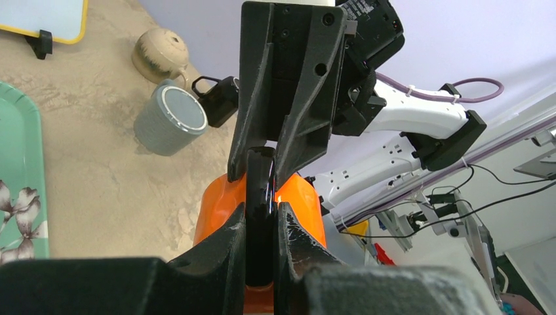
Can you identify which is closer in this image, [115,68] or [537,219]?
[115,68]

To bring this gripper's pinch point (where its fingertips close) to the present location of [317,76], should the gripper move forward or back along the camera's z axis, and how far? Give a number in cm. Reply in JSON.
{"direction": "forward", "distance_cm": 2.9}

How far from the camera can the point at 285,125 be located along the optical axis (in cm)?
16.6

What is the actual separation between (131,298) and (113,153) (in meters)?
0.459

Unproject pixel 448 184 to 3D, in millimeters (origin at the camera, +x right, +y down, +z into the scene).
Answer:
(515, 76, 864)

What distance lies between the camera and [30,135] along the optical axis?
0.336 m

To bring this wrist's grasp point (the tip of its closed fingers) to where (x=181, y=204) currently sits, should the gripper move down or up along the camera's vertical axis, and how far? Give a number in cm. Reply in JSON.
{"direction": "down", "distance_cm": 5.0}

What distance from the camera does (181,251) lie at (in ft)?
1.403

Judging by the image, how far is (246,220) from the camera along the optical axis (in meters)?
0.122

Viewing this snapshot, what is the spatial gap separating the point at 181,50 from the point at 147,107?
0.175 metres

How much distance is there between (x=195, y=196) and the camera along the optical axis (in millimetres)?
512

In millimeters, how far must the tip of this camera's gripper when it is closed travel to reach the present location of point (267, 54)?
103

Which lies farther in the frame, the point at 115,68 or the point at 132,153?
the point at 115,68

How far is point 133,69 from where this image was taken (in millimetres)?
561

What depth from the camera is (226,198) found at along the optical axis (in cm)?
16.3

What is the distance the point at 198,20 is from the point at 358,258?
2.817 feet

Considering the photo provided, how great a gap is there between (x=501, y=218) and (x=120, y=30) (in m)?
2.774

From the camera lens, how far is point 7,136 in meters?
0.321

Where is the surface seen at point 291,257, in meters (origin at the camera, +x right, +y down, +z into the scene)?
(0.003, 0.027, 0.080)

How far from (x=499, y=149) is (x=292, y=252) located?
808 millimetres

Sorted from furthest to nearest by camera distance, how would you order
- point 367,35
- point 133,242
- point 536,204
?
point 536,204 > point 133,242 > point 367,35

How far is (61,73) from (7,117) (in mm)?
125

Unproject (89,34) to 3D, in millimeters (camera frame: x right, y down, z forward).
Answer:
(-356, -232, 514)

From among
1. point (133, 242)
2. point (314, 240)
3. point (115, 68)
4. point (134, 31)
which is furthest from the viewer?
point (134, 31)

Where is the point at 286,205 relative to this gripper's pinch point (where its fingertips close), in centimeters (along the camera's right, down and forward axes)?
(1.0, -0.2, -0.9)

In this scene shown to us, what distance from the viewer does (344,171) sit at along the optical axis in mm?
541

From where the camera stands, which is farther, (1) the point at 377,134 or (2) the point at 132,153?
(1) the point at 377,134
